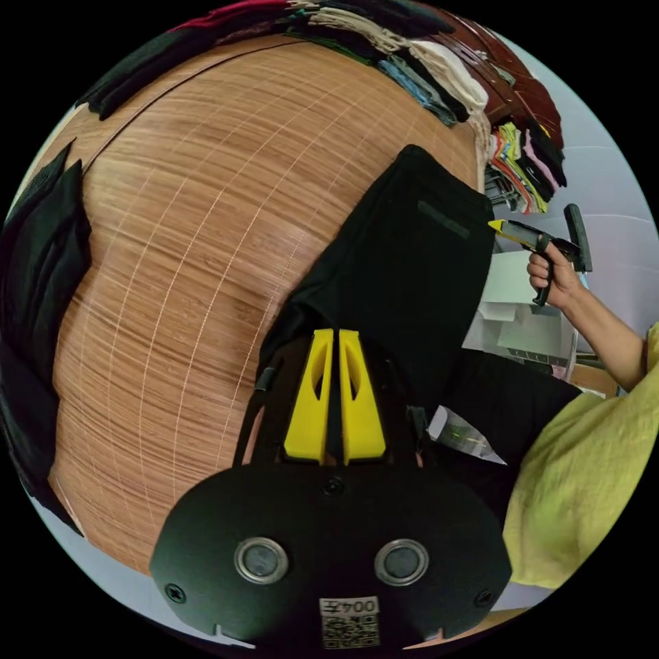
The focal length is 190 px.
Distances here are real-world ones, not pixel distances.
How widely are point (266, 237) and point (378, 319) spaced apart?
18.2 cm

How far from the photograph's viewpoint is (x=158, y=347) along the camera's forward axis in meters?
0.172

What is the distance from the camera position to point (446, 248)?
0.291 m

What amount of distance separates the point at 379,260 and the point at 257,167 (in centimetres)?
21.1

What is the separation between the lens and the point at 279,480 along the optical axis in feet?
0.152

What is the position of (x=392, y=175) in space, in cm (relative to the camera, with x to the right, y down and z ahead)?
(10.1, -26.3, 24.5)

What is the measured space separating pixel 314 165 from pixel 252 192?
0.326 ft

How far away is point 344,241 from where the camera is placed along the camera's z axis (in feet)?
0.770

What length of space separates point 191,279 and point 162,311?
0.167 feet

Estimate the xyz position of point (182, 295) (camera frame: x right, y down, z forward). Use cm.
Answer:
(-16.8, -4.5, 17.9)

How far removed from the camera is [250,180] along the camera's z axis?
186 millimetres

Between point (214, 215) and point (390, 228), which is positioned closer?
point (214, 215)

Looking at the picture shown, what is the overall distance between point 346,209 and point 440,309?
0.719 ft

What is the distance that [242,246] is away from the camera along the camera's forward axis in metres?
0.198

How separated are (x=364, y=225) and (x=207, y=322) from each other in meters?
0.237

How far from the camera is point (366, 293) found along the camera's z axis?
0.825ft

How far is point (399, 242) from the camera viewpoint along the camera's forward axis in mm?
260

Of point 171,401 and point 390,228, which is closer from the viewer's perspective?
point 171,401

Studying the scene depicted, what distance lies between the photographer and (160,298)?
0.168 meters

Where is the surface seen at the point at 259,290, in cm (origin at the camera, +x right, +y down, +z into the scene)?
(-8.3, -5.2, 21.2)
